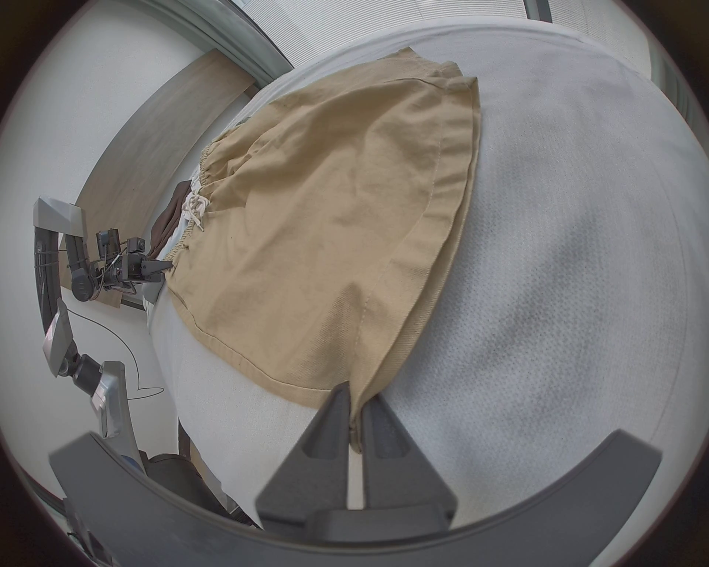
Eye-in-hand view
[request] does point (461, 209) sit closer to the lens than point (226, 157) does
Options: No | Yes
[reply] Yes
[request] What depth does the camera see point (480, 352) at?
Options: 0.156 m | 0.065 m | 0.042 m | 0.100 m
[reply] 0.065 m
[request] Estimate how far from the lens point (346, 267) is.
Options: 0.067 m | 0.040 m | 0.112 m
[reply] 0.112 m
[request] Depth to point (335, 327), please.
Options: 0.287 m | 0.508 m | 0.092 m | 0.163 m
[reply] 0.092 m
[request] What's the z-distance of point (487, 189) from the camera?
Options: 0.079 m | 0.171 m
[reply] 0.079 m
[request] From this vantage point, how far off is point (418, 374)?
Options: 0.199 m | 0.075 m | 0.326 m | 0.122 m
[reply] 0.075 m
